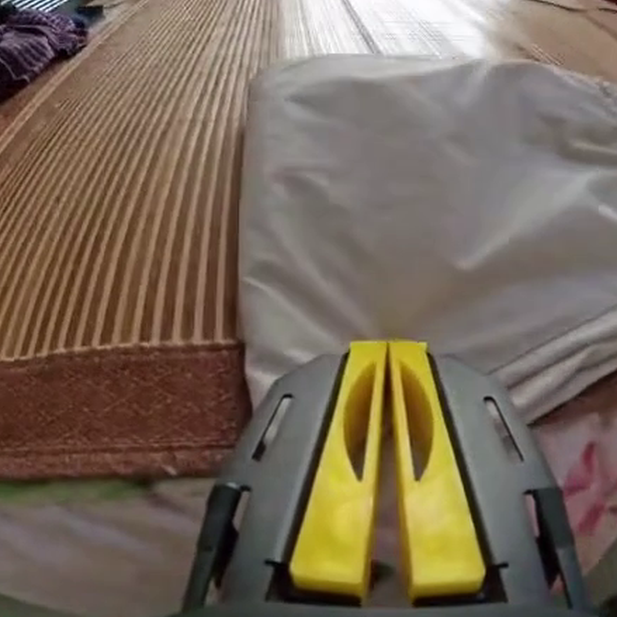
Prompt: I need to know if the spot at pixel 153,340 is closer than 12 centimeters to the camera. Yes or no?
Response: no

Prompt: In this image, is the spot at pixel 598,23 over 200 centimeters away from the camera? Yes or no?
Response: no

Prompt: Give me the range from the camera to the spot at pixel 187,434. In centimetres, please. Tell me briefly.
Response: Around 23.6 centimeters.

